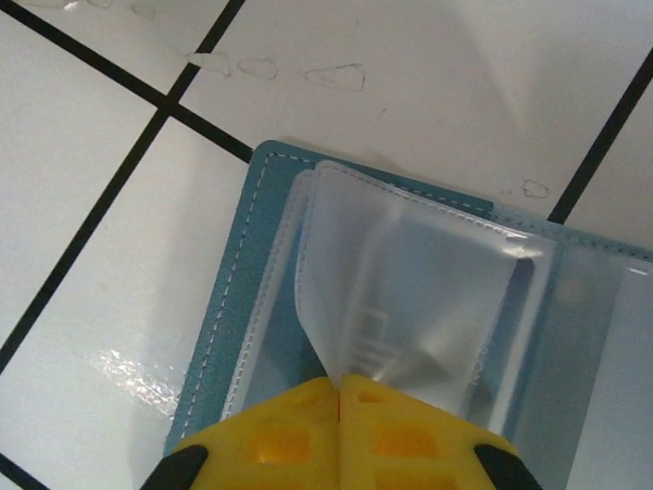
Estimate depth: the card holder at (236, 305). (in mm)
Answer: around 105 mm
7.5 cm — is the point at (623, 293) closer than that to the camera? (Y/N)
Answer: N
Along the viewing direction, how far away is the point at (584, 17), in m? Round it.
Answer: around 0.11 m
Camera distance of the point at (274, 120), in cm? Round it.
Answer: around 11 cm
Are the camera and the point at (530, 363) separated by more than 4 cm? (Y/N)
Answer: Y
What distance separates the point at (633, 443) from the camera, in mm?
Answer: around 93 mm
